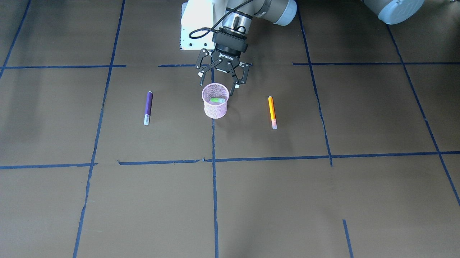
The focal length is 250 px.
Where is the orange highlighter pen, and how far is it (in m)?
(273, 114), 0.911 m
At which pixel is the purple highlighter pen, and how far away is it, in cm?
(149, 96), 91.8 cm
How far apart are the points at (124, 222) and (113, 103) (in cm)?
42.6
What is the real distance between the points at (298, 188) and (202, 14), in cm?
73.8
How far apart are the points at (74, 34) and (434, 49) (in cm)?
154.0
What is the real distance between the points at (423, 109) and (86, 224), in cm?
125.3
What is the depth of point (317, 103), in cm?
95.0
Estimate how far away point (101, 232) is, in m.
0.730
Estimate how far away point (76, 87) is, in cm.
92.9
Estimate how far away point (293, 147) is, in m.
0.867
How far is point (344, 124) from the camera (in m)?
0.916
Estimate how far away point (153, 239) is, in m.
0.729
